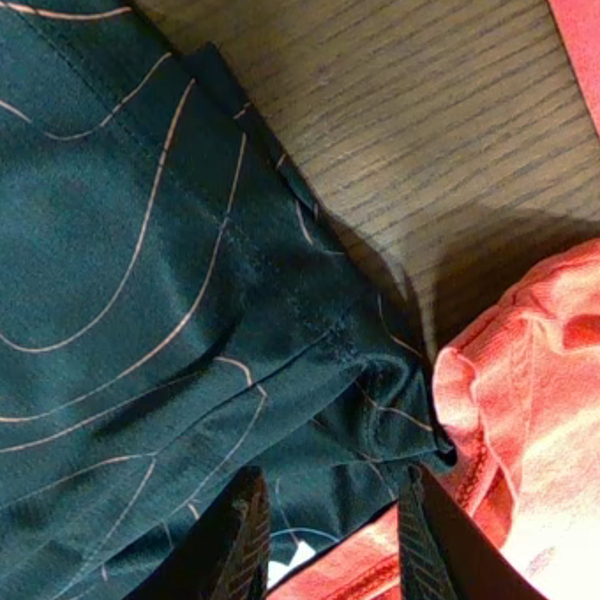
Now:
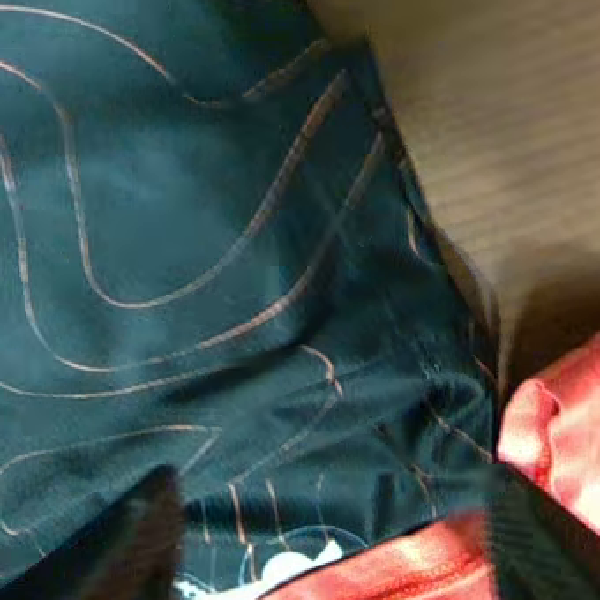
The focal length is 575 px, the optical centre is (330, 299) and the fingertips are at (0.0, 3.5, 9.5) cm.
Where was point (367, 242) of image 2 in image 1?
[260, 243]
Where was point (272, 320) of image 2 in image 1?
[182, 337]
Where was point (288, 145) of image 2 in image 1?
[155, 164]
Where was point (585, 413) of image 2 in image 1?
[505, 371]
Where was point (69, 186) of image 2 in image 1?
out of view
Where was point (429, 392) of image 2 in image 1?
[358, 377]
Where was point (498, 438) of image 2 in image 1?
[434, 410]
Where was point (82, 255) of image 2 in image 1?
out of view
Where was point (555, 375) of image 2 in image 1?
[467, 339]
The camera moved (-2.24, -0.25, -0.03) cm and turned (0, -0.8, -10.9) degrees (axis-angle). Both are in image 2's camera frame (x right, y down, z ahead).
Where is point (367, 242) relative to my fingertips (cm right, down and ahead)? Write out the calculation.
Match in image 1: (260, 243)
Lens distortion: small
Corrected for the turn = (260, 243) rotated by (0, 0.8, 10.9) degrees = (280, 232)
Disparity in x = 280 - 367 = -87 px
Pixels from centre = 280 - 330 = -50 px
Depth = (focal length * move right - pixels from centre * move ahead) / disparity = (575 * (-2.24) - (-50) * (-0.03)) / (-87) = (-1288 - 1.5) / (-87) = -1289.5 / (-87) = 14.8 cm
Right of the camera = (x - centre x) * depth / focal length = (367 - 330) * 14.8 / 575 = 1.0 cm
Down from the camera = (y - centre y) * depth / focal length = (242 - 299) * 14.8 / 575 = -1.5 cm
Offset = (right, down, depth) - fingertips = (1.0, -1.5, 14.8) - (0.0, 3.5, 9.5) = (1.0, -5.0, 5.3) cm
Between the fingers? no
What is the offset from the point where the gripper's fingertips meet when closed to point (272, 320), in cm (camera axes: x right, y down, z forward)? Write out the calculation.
Match in image 1: (182, 337)
Lens distortion: small
Corrected for the turn = (182, 337) rotated by (0, 0.8, 10.9) degrees = (186, 309)
Disparity in x = 186 - 272 = -86 px
Pixels from centre = 186 - 330 = -144 px
Depth = (focal length * move right - pixels from centre * move ahead) / disparity = (575 * (-2.24) - (-144) * (-0.03)) / (-86) = (-1288 - 4.32) / (-86) = -1292.32 / (-86) = 15.0 cm
Right of the camera = (x - centre x) * depth / focal length = (272 - 330) * 15.0 / 575 = -1.5 cm
Down from the camera = (y - centre y) * depth / focal length = (320 - 299) * 15.0 / 575 = 0.5 cm
Offset = (right, down, depth) - fingertips = (-1.5, 0.5, 15.0) - (0.0, 3.5, 9.5) = (-1.5, -3.0, 5.5) cm
Between the fingers? no
